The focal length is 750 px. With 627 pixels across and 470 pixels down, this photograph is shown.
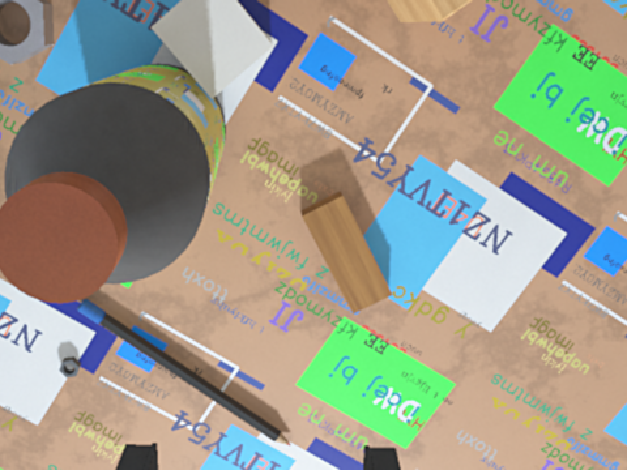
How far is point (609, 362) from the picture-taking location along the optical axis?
1.388 feet

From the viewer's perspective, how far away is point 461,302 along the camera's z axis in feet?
1.336

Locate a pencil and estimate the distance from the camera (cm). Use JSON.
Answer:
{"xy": [180, 371], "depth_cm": 39.9}

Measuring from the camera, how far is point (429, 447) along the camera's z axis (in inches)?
16.94

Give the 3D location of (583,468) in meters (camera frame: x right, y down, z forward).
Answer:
(0.155, 0.134, 0.440)

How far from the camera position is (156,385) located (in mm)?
409

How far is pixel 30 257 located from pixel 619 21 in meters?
0.312

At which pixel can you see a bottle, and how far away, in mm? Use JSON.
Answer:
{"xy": [129, 157], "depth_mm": 206}

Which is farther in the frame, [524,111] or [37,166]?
[524,111]

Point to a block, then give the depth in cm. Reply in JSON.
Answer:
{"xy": [212, 41], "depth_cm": 31.1}

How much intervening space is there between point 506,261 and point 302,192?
115 millimetres

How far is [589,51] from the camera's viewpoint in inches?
14.79

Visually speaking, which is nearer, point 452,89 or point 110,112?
point 110,112

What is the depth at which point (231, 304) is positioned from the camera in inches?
15.70

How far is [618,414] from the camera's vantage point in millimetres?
432

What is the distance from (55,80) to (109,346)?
0.143 metres

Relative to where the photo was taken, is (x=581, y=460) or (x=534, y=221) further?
(x=581, y=460)

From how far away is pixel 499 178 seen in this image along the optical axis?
1.280 ft

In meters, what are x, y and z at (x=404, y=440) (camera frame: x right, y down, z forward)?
(0.051, 0.116, 0.428)

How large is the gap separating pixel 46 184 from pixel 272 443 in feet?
0.936
